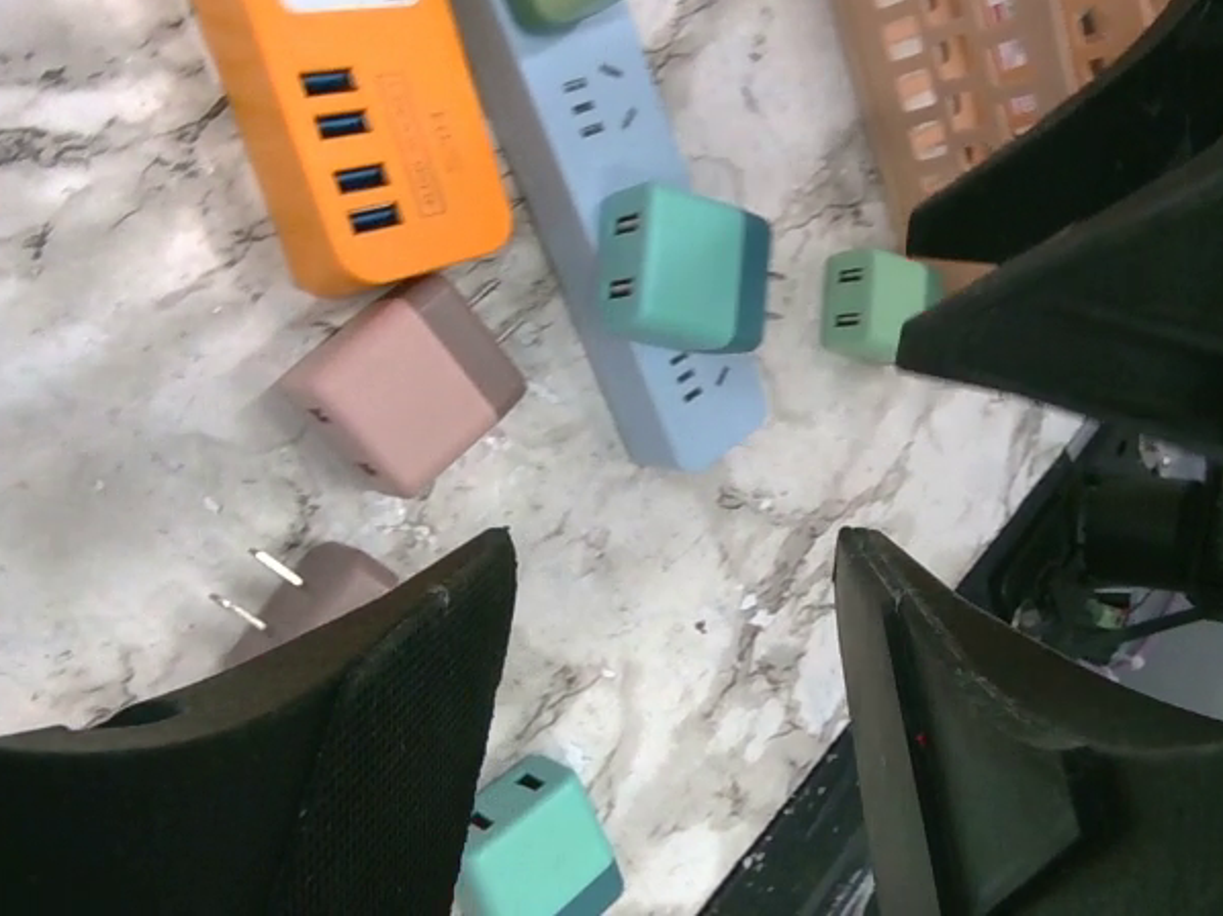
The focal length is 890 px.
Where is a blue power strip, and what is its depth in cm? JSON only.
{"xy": [567, 86], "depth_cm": 24.5}
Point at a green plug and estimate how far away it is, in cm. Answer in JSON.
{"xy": [880, 287], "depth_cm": 34.9}
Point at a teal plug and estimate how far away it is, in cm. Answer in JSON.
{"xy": [682, 242], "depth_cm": 24.2}
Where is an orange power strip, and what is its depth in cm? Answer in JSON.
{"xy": [328, 21], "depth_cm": 19.9}
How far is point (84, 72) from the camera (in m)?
0.194
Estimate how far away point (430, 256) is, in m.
0.217
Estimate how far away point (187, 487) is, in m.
0.209
